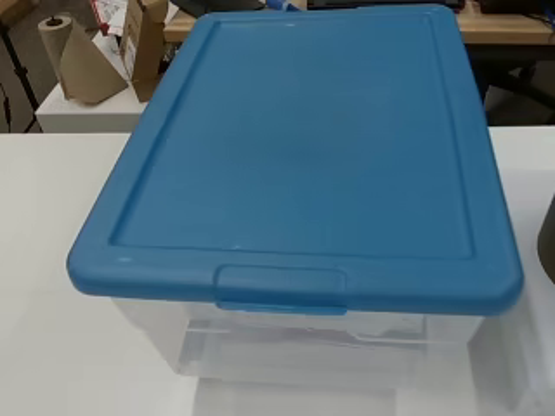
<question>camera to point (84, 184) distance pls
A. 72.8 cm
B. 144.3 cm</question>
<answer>A. 72.8 cm</answer>
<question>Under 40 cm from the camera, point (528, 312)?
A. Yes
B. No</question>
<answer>B. No</answer>
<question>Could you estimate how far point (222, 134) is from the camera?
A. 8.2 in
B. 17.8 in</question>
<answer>B. 17.8 in</answer>
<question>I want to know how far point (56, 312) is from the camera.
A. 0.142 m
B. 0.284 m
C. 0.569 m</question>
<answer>C. 0.569 m</answer>
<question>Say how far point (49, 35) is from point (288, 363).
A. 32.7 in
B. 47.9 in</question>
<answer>B. 47.9 in</answer>
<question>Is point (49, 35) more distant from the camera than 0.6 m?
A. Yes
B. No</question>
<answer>A. Yes</answer>
